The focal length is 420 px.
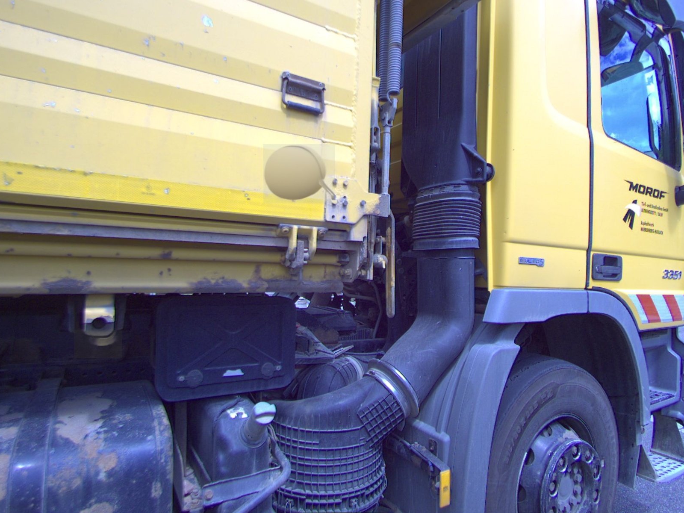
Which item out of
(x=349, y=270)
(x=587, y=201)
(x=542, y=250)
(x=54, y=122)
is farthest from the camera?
(x=349, y=270)

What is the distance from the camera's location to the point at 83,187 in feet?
3.80

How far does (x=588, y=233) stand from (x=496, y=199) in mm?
560

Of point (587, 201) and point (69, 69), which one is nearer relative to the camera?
point (69, 69)

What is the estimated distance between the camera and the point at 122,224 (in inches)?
49.1

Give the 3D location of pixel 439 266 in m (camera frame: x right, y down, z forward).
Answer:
(0.40, 0.04, 1.71)

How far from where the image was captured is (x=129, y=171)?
124 cm

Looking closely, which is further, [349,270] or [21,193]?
[349,270]

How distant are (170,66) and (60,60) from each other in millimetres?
364

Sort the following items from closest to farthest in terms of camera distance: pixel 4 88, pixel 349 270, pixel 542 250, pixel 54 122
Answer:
1. pixel 4 88
2. pixel 54 122
3. pixel 542 250
4. pixel 349 270

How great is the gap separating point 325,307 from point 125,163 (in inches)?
87.1

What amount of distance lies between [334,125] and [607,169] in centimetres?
144

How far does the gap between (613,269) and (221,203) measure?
175 centimetres

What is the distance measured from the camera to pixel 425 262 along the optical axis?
169 cm

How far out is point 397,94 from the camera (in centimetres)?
116

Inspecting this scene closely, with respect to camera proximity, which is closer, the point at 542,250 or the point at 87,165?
the point at 87,165

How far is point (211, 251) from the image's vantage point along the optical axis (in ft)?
3.54

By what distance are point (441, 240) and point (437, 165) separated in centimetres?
33

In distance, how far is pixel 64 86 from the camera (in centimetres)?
112

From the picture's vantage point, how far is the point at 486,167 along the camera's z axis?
1695mm

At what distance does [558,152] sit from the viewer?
1583 mm

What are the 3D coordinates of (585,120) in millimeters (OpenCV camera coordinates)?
(1023, -551, 1774)

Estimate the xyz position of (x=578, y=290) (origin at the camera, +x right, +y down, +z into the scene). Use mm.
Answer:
(1008, 141, 1791)
